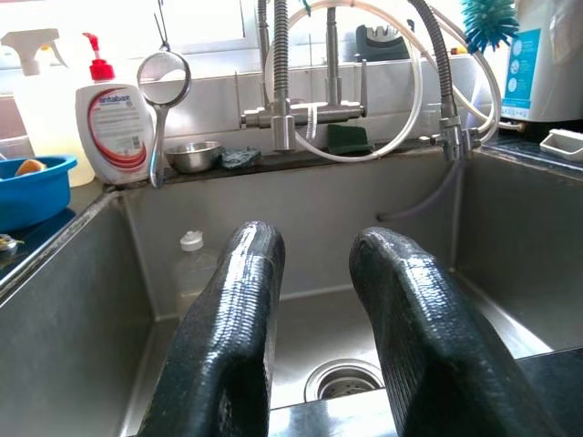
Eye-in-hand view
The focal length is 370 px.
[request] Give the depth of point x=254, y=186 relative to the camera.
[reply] 0.531 m
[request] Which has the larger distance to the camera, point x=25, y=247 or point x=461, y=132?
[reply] point x=461, y=132
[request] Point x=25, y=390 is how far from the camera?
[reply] 0.248 m
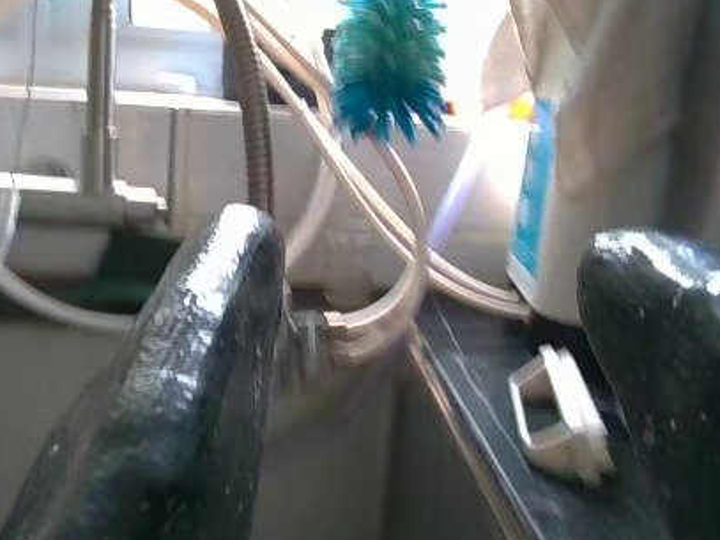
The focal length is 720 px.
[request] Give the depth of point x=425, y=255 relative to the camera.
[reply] 0.372 m
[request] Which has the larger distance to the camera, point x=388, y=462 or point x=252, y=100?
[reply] point x=388, y=462
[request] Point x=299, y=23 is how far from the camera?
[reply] 0.478 m
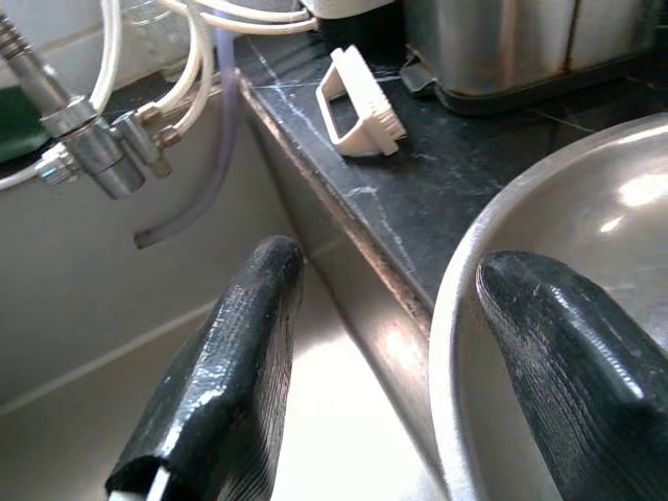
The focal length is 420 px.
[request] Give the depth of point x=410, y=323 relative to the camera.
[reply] 0.162 m
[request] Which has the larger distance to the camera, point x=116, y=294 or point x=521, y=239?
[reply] point x=116, y=294
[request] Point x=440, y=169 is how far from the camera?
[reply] 0.190 m
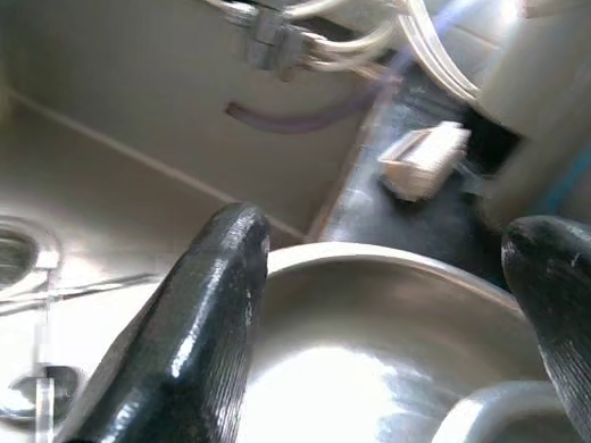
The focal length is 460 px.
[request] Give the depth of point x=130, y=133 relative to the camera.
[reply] 0.555 m
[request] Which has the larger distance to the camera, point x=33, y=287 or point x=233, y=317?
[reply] point x=33, y=287
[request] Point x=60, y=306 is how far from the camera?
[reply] 0.421 m
